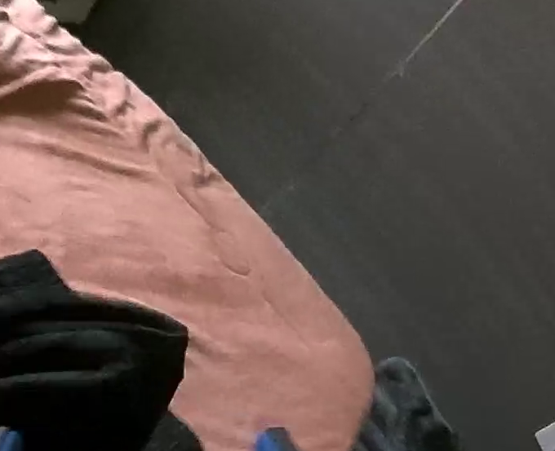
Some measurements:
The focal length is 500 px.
**Question:** Now determine: the point at [352, 131] or the point at [18, 277], which is farther from the camera?
**Answer:** the point at [352, 131]

**Question:** Work out how far the point at [366, 179] is from the camera's viewpoint. No need to be exact.
**Answer:** about 4 feet

**Question:** Would you say the point at [244, 75] lies more than 6 feet from where the camera is?
**Answer:** no

**Question:** which is deeper the point at [241, 99] or the point at [511, 42]
**Answer:** the point at [241, 99]

**Question:** Along the viewing direction, how far away is the point at [215, 179]? No need to be exact.
**Answer:** about 2 feet

**Question:** If I drew a straight line from the point at [244, 75] to the point at [18, 277], how long would it be? No need to be exact.
**Answer:** about 4 feet

**Question:** Length of the straight line joining the point at [241, 99] and the point at [352, 131]? No need to be exact.
**Answer:** about 1 foot

